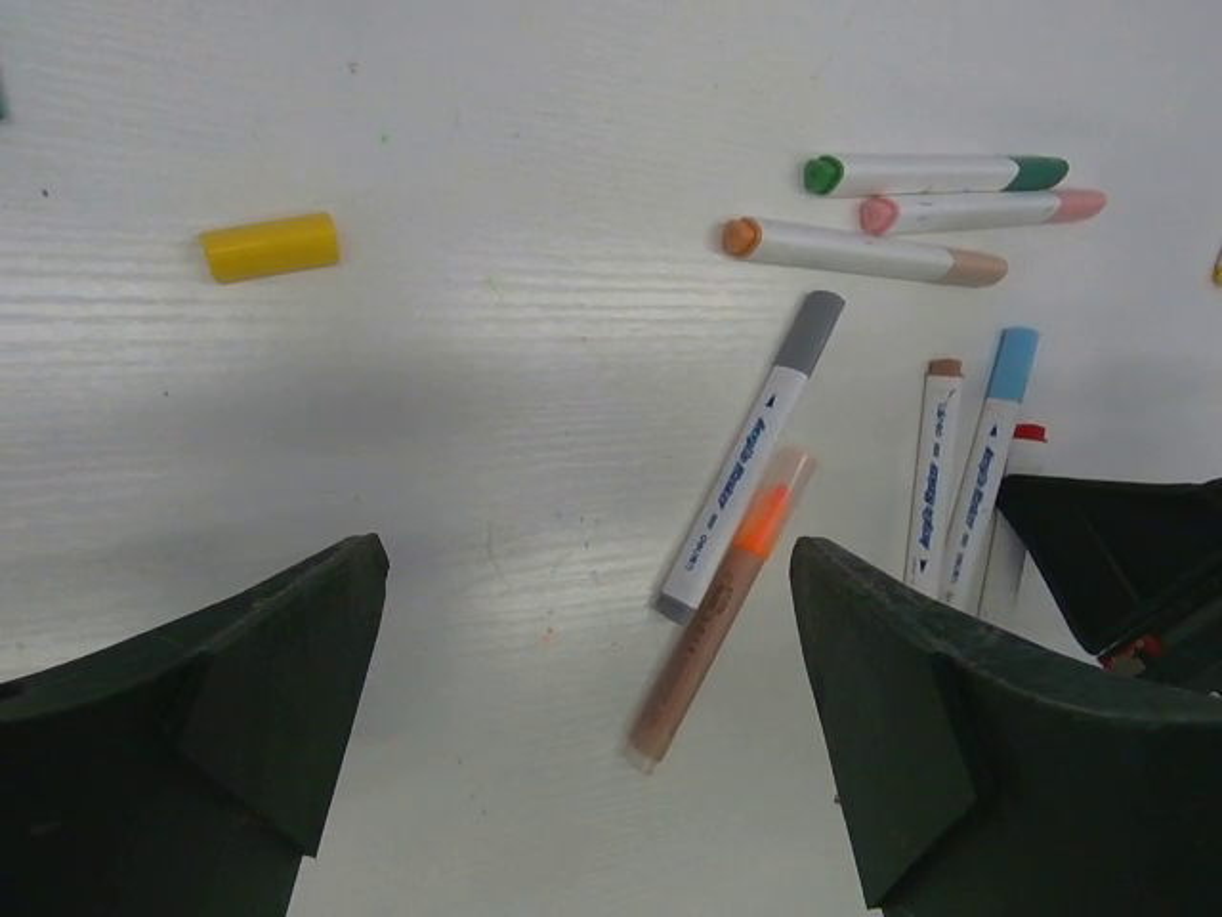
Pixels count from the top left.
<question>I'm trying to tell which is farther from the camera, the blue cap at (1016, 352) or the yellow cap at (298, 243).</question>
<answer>Farther: the blue cap</answer>
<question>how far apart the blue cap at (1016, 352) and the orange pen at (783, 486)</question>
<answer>About 122 millimeters.</answer>
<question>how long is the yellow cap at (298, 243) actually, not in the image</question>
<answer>Estimated 30 millimeters.</answer>
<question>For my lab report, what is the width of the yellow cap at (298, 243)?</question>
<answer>About 12 millimeters.</answer>
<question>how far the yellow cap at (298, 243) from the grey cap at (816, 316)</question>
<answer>The distance is about 161 millimeters.</answer>
